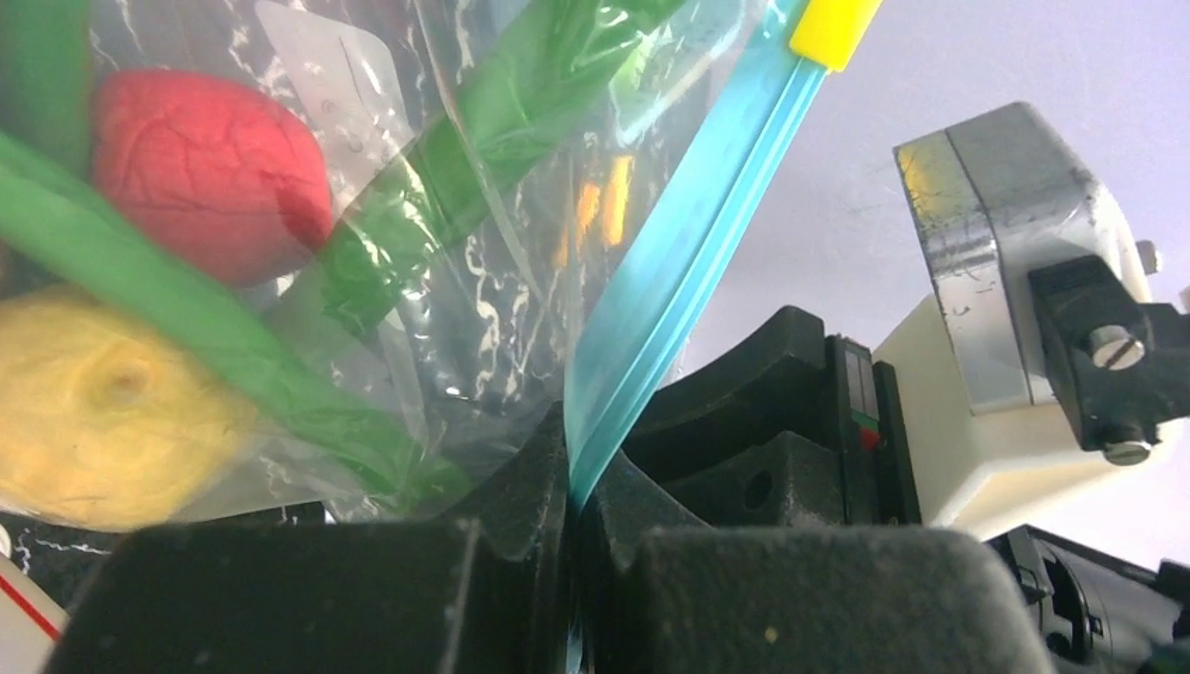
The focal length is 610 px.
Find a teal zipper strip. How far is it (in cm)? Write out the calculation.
Pixel: (667, 277)
Edge pixels: (569, 447), (795, 56)
Span in pixels = √((795 - 569)² + (447 - 56)²) = 452 px
True span ≈ 7.5 cm
Distance from the camera = focal length · true span / span in pixels = 610 · 7.5 / 452 = 10.1 cm
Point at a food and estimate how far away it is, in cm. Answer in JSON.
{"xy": [208, 169], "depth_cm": 19.9}
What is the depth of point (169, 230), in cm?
19.4
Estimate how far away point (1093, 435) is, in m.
0.09
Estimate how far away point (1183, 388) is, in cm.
8.4
